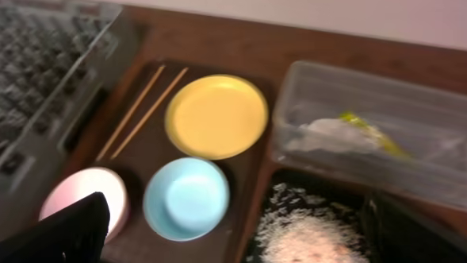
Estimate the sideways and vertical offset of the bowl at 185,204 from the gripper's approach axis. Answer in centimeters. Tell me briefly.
Shift 7.1cm to the left and 21.9cm down.
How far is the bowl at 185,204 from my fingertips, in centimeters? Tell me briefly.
33.3cm from the fingertips.
